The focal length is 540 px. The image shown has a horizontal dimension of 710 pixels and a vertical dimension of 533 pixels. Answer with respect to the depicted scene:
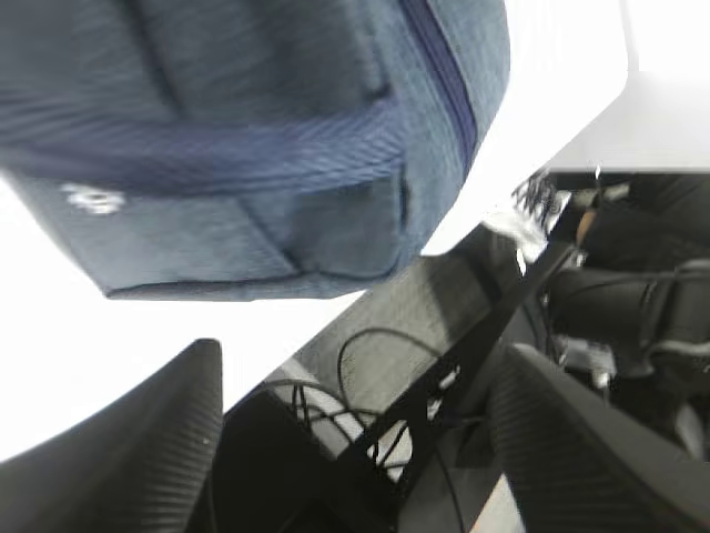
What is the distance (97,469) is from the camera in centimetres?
6.8

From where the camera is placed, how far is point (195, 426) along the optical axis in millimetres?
88

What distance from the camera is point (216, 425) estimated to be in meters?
0.102

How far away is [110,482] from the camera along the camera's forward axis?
0.213 feet

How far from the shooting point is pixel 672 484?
0.224ft

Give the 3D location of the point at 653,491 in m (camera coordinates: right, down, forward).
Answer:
(0.036, 0.029, 0.066)

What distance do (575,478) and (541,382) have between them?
0.024 meters

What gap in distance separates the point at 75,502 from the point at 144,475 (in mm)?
10

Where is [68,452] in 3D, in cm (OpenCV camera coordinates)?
(-3.8, 2.7, 7.2)

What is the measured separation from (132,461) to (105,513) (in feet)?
0.043

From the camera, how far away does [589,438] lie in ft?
0.266

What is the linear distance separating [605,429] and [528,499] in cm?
1.9

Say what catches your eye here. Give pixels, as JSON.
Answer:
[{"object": "white logo", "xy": [94, 200]}, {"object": "bag", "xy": [223, 67]}]

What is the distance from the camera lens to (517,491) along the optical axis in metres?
0.098

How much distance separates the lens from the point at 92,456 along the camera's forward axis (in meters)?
0.071
